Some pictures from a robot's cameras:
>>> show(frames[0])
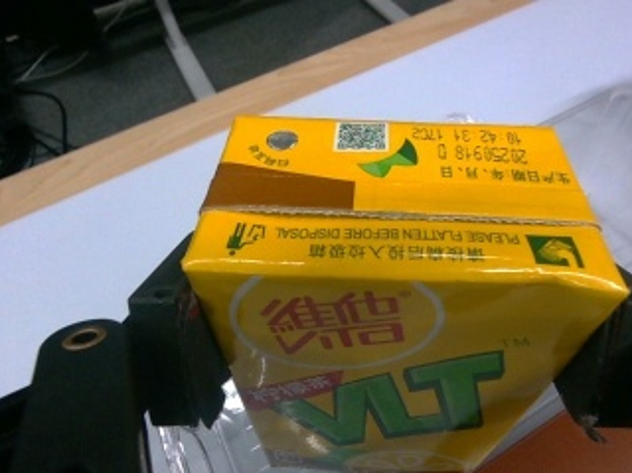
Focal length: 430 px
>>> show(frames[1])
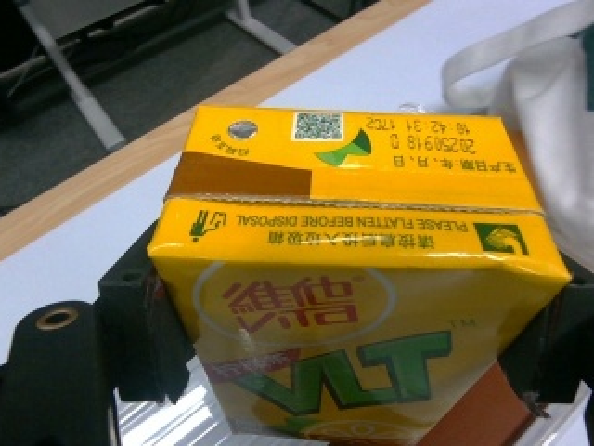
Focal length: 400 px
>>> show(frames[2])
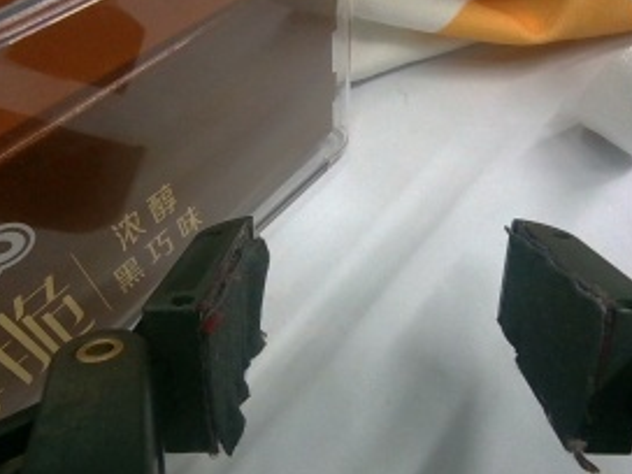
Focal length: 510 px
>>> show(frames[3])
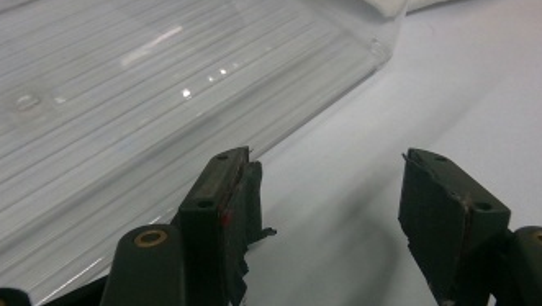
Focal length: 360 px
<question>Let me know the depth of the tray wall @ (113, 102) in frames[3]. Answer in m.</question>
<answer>I'd estimate 0.15 meters.</answer>
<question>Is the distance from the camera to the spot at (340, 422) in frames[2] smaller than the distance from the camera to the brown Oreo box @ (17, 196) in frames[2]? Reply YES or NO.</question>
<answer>NO</answer>
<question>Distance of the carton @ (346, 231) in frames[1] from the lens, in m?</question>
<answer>0.07 meters or so.</answer>
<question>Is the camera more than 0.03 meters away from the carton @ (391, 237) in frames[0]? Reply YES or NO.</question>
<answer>YES</answer>
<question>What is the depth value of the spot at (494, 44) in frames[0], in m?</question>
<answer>The depth is 0.37 meters.</answer>
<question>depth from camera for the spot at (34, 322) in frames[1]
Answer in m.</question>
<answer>Its depth is about 0.07 meters.</answer>
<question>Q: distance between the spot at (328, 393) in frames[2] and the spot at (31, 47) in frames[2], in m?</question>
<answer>The distance is about 0.09 meters.</answer>
